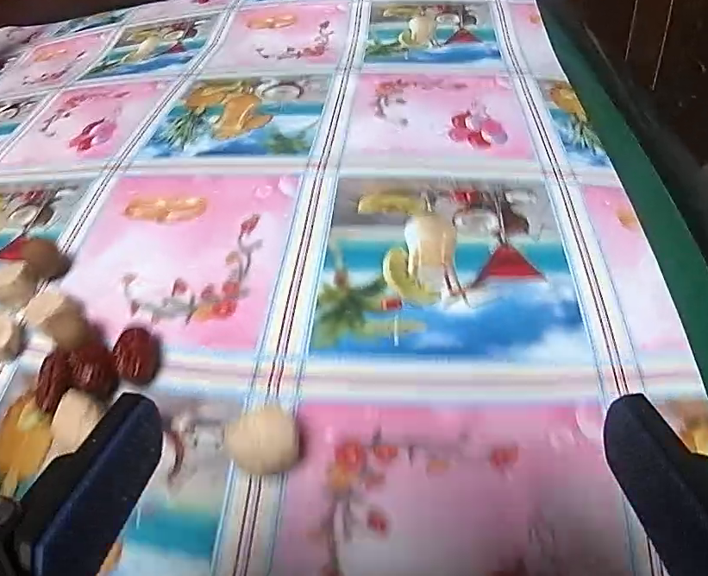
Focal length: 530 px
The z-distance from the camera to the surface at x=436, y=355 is nine inches.
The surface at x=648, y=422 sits three inches from the camera.
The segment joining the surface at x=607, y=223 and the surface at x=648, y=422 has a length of eight inches.
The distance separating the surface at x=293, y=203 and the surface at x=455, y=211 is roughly four inches.
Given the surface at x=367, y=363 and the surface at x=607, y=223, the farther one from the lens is the surface at x=607, y=223.
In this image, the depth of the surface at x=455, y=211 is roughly eleven inches.
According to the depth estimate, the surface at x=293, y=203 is twelve inches from the camera.
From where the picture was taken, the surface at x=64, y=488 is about three inches away.
